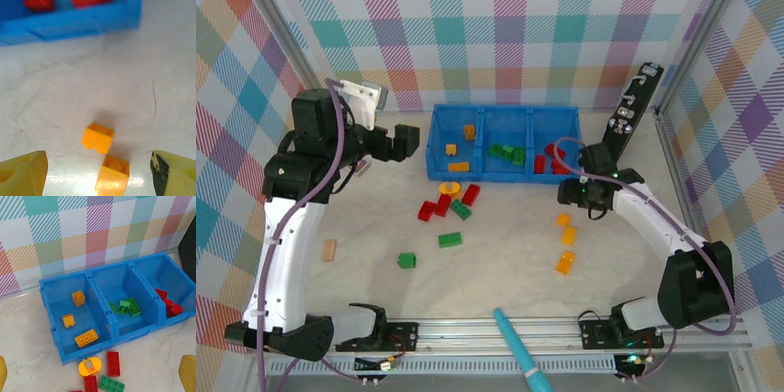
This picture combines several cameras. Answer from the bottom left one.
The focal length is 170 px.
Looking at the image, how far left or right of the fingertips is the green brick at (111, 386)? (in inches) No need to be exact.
That's 2 in to the right.
